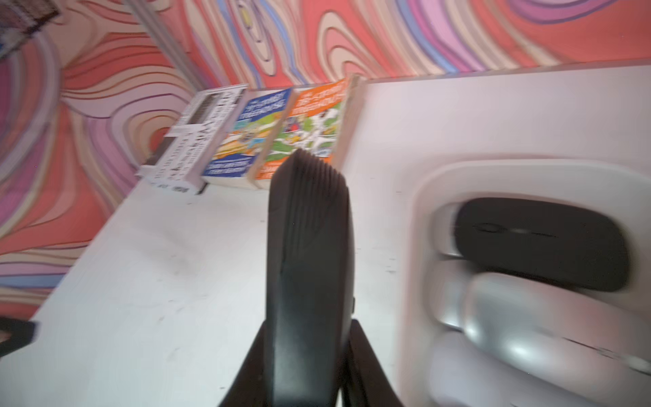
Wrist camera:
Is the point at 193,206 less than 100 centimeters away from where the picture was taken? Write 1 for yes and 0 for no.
1
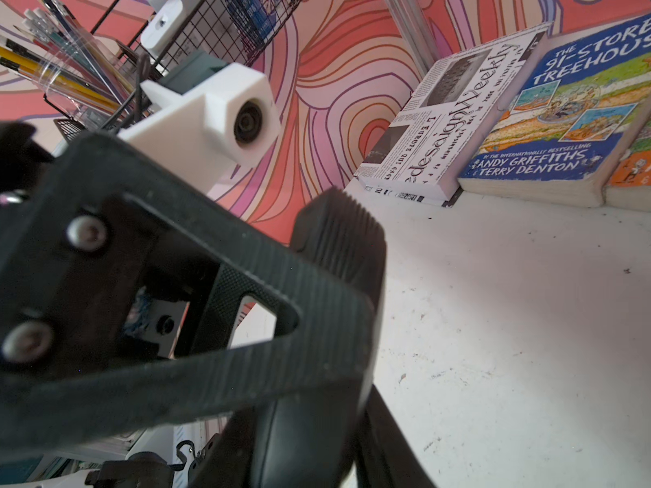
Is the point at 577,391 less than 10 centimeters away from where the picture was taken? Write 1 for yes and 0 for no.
0
